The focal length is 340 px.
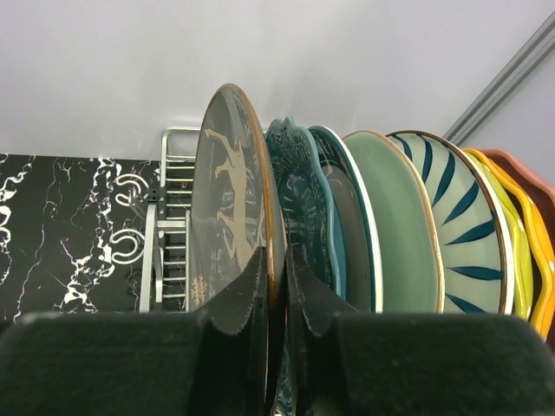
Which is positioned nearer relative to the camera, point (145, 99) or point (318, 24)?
point (318, 24)

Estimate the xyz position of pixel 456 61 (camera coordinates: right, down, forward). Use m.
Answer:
(0.262, -0.225, 0.501)

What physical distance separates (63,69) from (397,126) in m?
0.52

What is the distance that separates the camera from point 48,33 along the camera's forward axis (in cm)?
39.1

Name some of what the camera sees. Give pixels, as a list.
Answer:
- dark plate (230, 199)

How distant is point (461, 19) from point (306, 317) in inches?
20.50

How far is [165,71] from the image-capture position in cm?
45.4

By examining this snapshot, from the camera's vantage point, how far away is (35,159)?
1.795 ft

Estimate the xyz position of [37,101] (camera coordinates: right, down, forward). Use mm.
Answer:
(-339, -153, 468)

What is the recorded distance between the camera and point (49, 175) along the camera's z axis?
538 mm

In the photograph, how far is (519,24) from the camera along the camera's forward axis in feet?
1.52

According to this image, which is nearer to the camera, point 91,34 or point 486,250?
point 486,250

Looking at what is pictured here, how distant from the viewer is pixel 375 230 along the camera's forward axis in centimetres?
16.5

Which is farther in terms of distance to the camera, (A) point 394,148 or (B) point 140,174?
(B) point 140,174

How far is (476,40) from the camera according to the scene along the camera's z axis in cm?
47.5

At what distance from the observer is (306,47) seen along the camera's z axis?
0.45 meters

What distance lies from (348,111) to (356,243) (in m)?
0.44

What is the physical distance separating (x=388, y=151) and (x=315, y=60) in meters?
0.31
